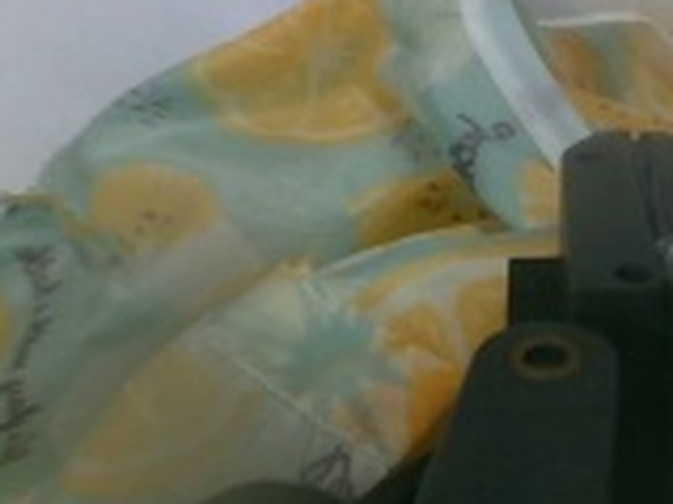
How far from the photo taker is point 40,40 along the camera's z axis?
27.2 centimetres

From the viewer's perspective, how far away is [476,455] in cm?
6.2

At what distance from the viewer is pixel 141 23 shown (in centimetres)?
26.2

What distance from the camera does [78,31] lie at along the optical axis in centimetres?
26.9

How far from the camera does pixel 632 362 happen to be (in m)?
0.076

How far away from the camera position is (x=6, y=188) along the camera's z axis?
0.249 m

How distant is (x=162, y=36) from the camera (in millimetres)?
256
